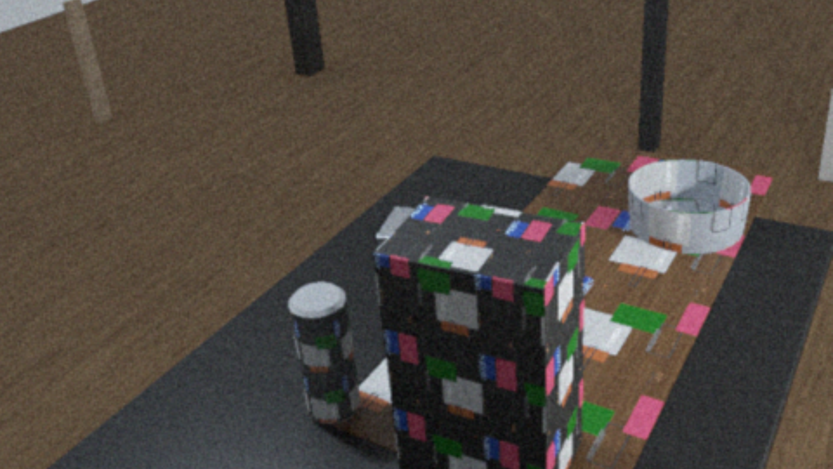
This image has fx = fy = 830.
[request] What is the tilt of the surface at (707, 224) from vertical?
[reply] 3 degrees
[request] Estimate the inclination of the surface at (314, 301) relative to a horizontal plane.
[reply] 1 degree
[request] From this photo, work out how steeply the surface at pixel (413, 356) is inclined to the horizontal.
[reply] 90 degrees
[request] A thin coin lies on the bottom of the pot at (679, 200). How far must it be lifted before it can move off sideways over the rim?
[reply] 56 millimetres
